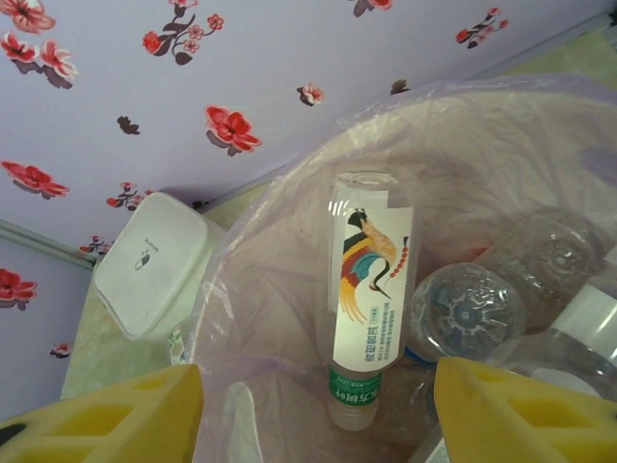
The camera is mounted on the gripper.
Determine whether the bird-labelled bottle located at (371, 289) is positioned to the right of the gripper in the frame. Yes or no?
yes
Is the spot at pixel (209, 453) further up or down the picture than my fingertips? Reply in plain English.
The spot at pixel (209, 453) is further down in the picture.
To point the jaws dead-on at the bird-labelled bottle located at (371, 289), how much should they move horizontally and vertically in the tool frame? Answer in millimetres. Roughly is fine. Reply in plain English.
It's 35 millimetres right and 54 millimetres down in the gripper's frame.
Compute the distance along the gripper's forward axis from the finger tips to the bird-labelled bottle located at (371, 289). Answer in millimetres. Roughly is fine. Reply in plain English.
Something like 122 millimetres.
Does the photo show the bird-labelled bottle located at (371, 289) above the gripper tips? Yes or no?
Yes.
